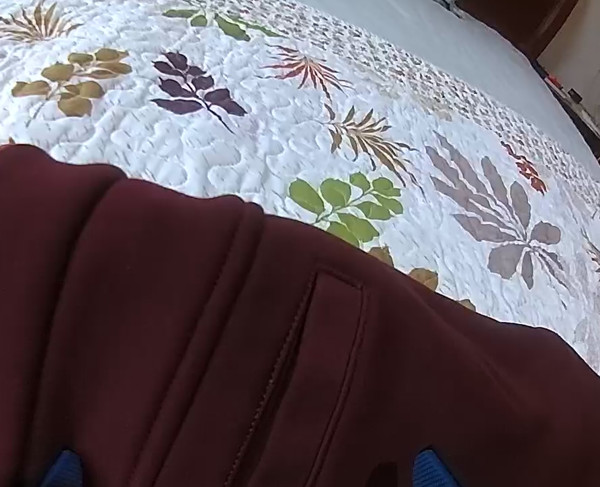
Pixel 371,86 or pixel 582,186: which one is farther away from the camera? pixel 582,186
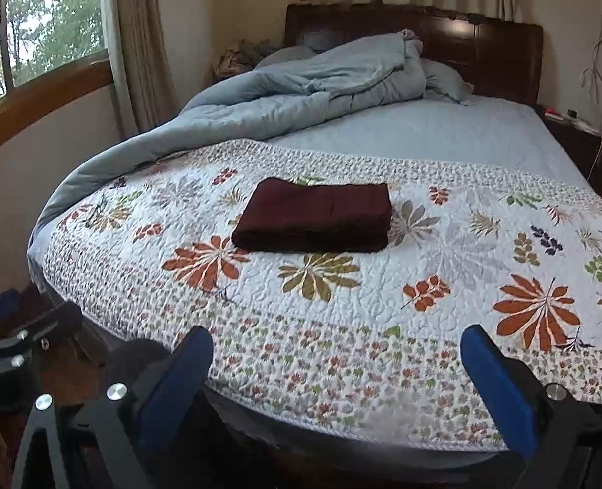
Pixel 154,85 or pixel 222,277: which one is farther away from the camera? pixel 154,85
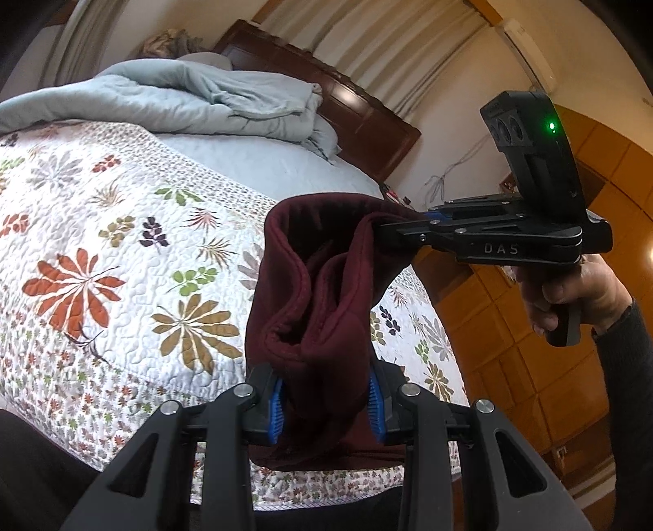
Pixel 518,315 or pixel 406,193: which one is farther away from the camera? pixel 406,193
